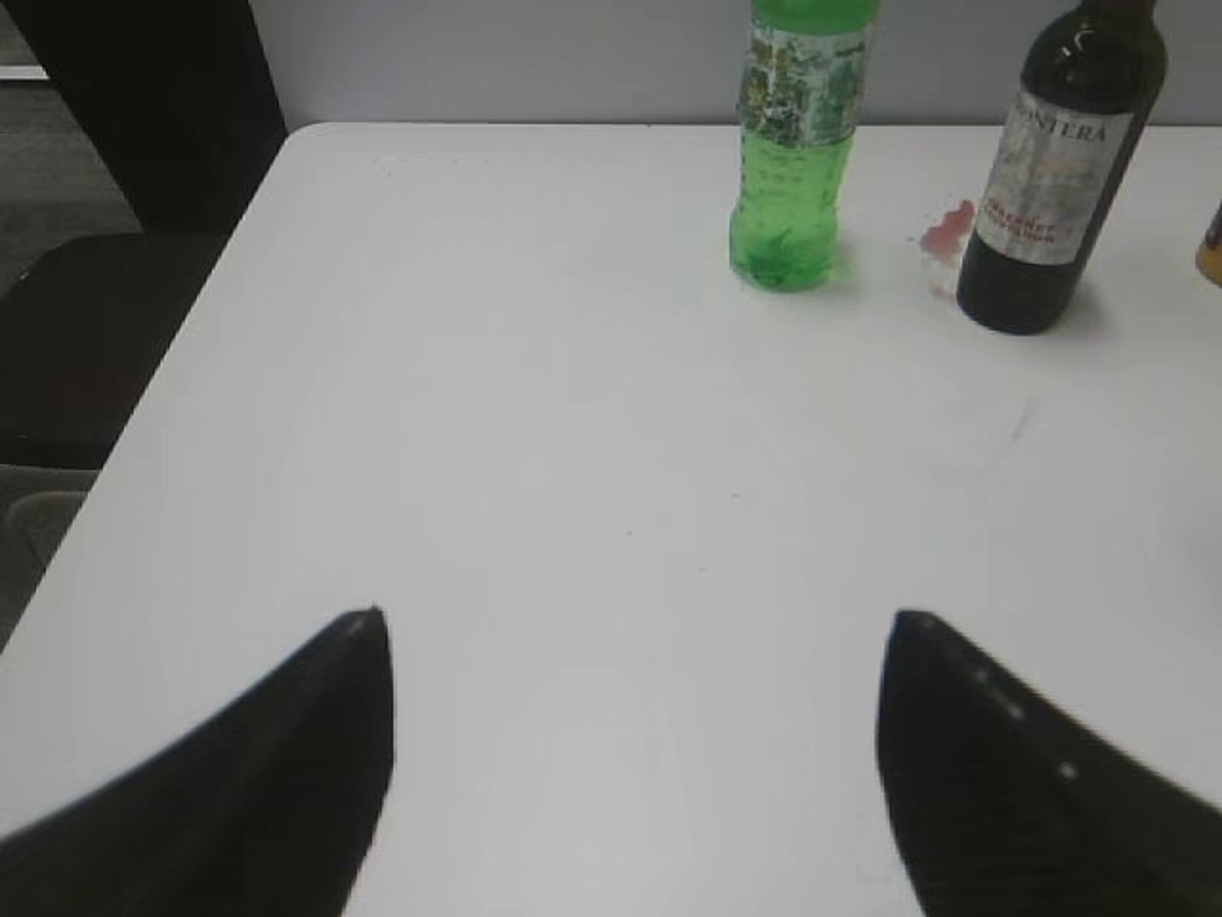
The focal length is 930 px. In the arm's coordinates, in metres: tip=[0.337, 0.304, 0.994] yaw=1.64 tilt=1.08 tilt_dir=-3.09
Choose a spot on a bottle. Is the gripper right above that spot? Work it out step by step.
Bottle: at (1054, 174)
Where the gripper would land: below the image
Error right in the image ≈ 0.198 m
Error up in the image ≈ 0.314 m
Image right, in the arm's axes = (cos(yaw), sin(yaw)) = (cos(1.64), sin(1.64)) = (-0.069, 0.998)
Image up, in the arm's axes = (-sin(yaw), cos(yaw)) = (-0.998, -0.069)
Move = error right × image right + error up × image up = 0.198 × (-0.069, 0.998) + 0.314 × (-0.998, -0.069) = (-0.327, 0.176) m
Goal = tip + move = (0.337, 0.304) + (-0.327, 0.176) = (0.010, 0.480) m
Length of the move = √((-0.327)² + 0.176²) = 0.371 m
Lined up (within 0.02 m)? 0.371 ≥ 0.02, so no
